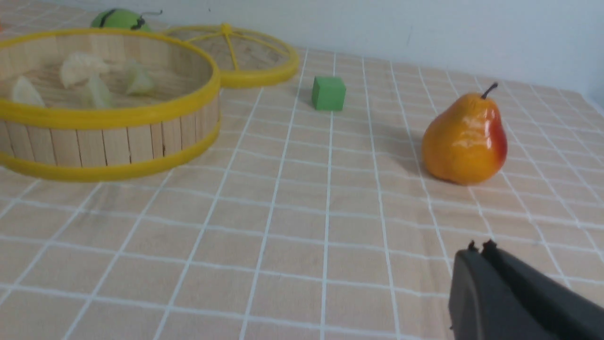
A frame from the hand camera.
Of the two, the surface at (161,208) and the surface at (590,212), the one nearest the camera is the surface at (161,208).
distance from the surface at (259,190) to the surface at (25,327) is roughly 20.0 cm
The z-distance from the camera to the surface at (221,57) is 61.7 cm.
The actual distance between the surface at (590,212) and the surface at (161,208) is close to 40.7 cm.
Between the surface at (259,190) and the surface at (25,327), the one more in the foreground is the surface at (25,327).
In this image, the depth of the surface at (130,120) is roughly 35.5 cm.
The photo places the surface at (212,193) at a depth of 37.6 cm.
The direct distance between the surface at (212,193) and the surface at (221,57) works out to 30.7 cm.
